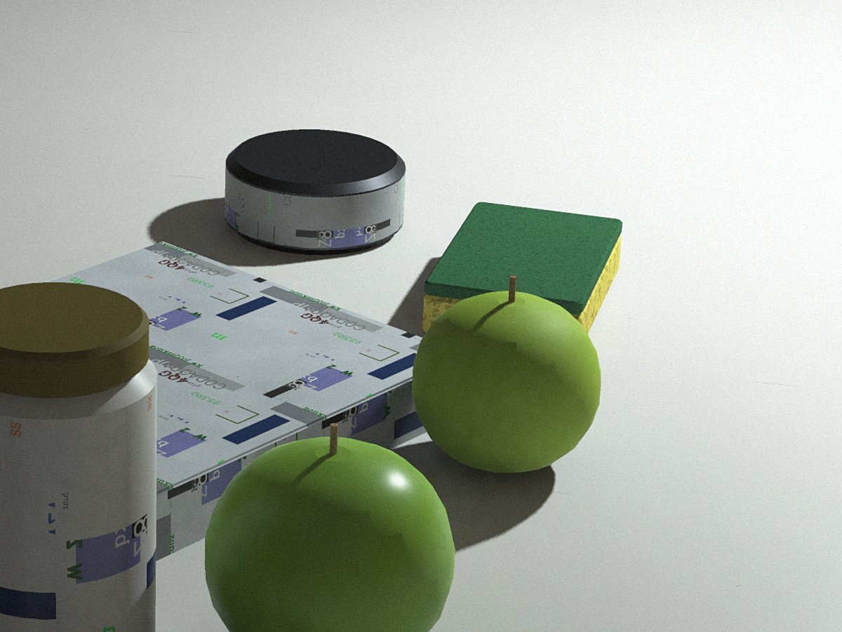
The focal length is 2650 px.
From the look of it, the point at <513, 212> is 48 inches from the camera.
From the look of it, the can seen at <314, 192> is 48 inches from the camera.
From the look of it, the sponge seen at <531, 253> is 46 inches from the camera.
From the look of it, the point at <69, 423> is 31 inches from the camera.
From the look of it, the point at <356, 436> is 40 inches from the camera.
From the look of it, the point at <744, 445> is 42 inches from the camera.
The distance from the point at <436, 296> to the sponge seen at <531, 253> is 2 inches.
Along the optical axis, the point at <838, 309> is offset behind the point at <565, 418> by 8 inches.
